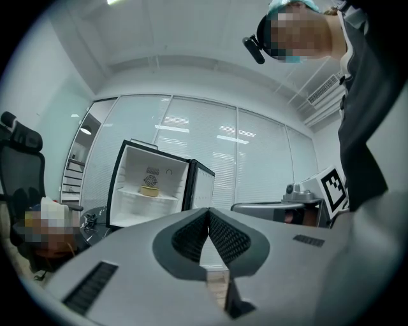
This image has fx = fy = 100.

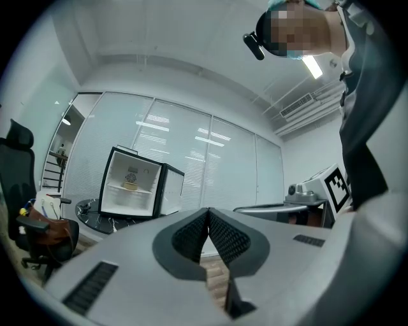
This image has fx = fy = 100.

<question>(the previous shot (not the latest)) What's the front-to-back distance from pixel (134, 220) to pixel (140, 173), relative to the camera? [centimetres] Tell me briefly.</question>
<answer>Approximately 14.5cm.</answer>
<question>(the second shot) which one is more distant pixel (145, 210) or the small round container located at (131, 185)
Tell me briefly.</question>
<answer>pixel (145, 210)</answer>
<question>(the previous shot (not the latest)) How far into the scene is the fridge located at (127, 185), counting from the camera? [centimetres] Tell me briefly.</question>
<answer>The fridge located at (127, 185) sits about 53.8cm away.</answer>
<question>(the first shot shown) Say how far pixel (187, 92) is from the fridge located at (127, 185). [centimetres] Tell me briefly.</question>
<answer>157.7cm or so.</answer>
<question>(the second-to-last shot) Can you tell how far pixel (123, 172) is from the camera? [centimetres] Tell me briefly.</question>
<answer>Around 47.2cm.</answer>
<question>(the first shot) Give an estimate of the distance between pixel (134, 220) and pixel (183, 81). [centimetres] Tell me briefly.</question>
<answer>Estimated: 210.5cm.</answer>
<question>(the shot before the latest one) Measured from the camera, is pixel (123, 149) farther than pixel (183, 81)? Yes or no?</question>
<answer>No.</answer>
